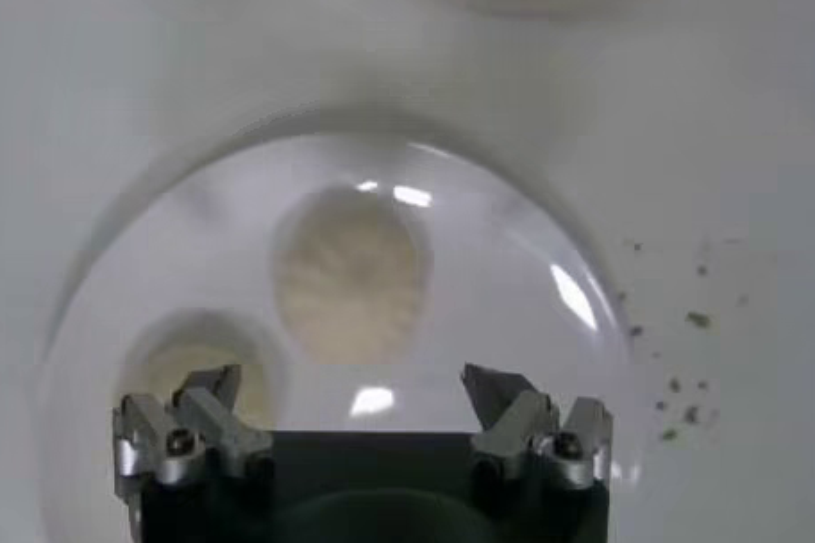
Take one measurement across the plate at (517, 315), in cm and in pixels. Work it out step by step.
True size ≈ 30.0 cm
Edges: (46, 361), (616, 316)
Size in pixels = √((616 - 46)² + (361 - 316)²) = 572 px
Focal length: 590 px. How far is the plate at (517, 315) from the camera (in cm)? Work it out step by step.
Distance from the camera = focal length · true size / size in pixels = 590 · 30.0 / 572 = 30.9 cm
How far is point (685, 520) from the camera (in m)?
0.349
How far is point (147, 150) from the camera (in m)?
0.326
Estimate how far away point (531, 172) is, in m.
0.347
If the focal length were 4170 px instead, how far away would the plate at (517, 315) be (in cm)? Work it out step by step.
Distance from the camera = focal length · true size / size in pixels = 4170 · 30.0 / 572 = 218.7 cm
